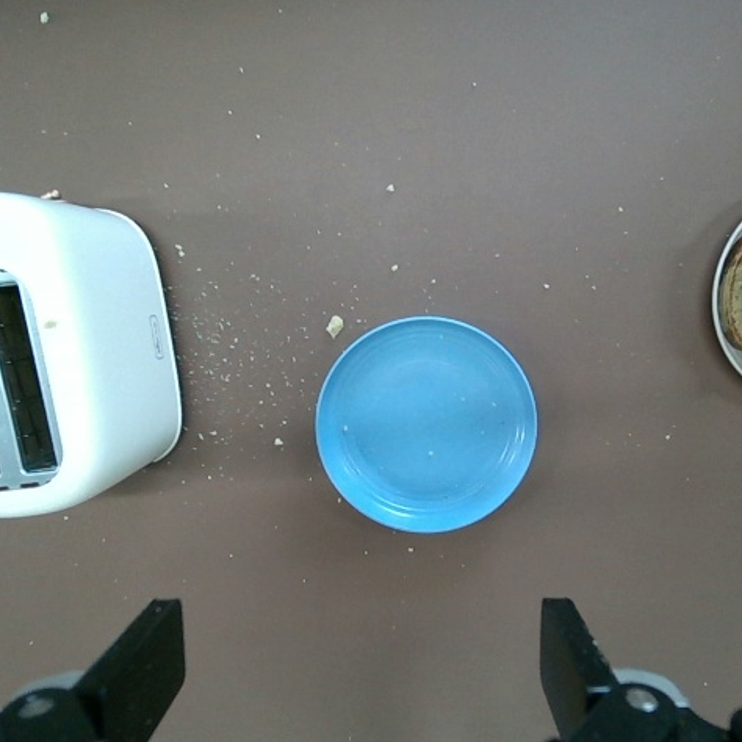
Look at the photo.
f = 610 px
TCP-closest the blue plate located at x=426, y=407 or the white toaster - the white toaster
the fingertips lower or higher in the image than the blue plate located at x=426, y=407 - lower
